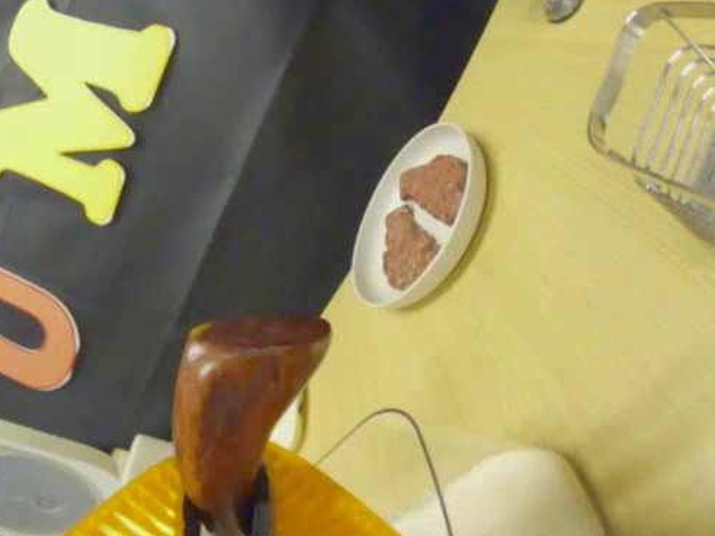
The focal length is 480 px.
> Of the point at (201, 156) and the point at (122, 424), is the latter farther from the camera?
Yes
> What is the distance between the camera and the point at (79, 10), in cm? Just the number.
49.4
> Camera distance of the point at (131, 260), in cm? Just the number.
69.0
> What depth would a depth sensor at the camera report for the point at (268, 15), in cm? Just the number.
53.1
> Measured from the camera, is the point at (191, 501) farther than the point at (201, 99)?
No
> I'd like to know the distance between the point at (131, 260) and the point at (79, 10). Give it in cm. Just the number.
46.9
